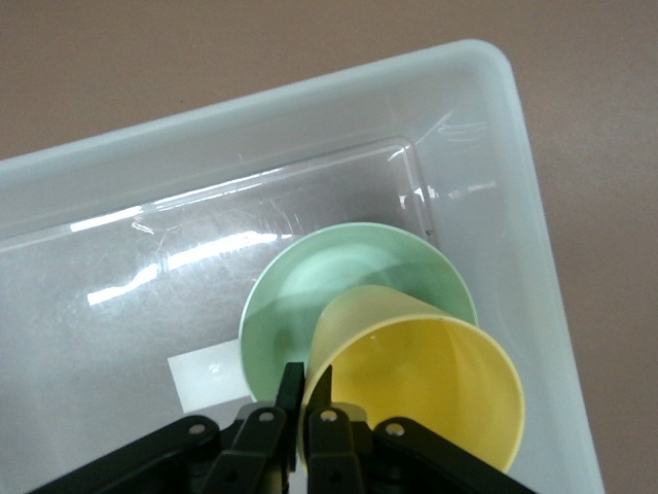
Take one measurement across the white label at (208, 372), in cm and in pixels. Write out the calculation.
Physical size ~ 3.6 cm
Edges: (202, 349), (217, 404)
Size in the image = sqrt((217 - 202)**2 + (404 - 349)**2) = 57 px
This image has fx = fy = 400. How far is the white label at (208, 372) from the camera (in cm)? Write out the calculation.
Distance from the camera = focal length * physical size / size in the image = 400 * 3.6 / 57 = 25.3 cm
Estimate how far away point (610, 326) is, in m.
0.254
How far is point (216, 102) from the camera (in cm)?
23.7
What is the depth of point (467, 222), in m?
0.200
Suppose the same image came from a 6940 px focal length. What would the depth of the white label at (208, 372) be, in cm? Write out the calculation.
Distance from the camera = focal length * physical size / size in the image = 6940 * 3.6 / 57 = 438.3 cm
